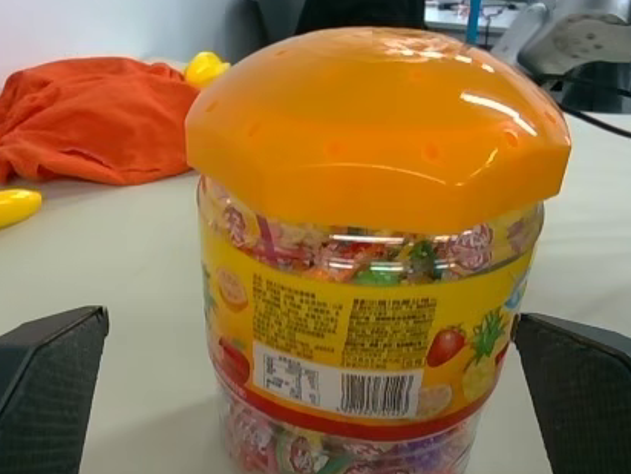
**Question:** What's farther from the viewpoint: the point at (279, 401) or the point at (328, 224)?
**Answer:** The point at (279, 401)

**Question:** How far does the point at (498, 270) lie from the point of view of this shot?
**Answer:** 0.191m

**Question:** Estimate the distance between the camera and the jar at (374, 301).
**Answer:** 0.183m

**Question:** Distance of the point at (66, 129) from the lens?
**Answer:** 0.634m

**Question:** Relative to the camera, is the point at (438, 445) nearer than the point at (215, 141)?
**Answer:** No

